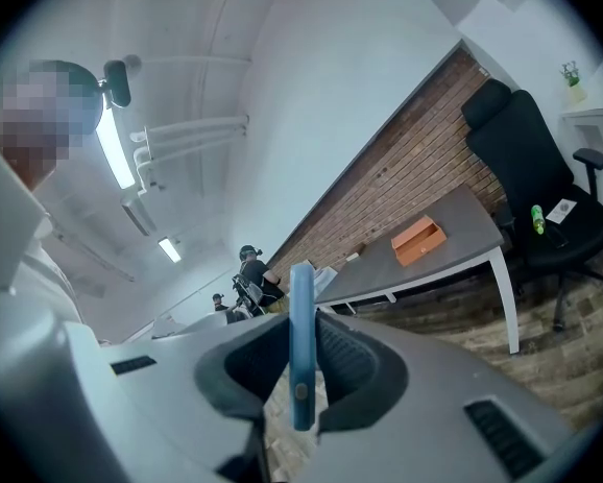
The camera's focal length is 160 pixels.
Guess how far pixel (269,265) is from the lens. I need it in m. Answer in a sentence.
Relative to the camera, pixel (269,265) sits at a depth of 3.460m.

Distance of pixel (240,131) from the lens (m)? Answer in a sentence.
The range from the camera to pixel (240,131) is 1.677m.

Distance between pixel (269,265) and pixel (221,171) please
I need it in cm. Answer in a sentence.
Taking depth into account, pixel (269,265) and pixel (221,171) are 214.7cm apart.

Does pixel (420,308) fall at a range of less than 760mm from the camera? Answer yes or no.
no

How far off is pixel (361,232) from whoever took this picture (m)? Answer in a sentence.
The range from the camera to pixel (361,232) is 1.515m.

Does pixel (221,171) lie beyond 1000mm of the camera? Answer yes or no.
yes

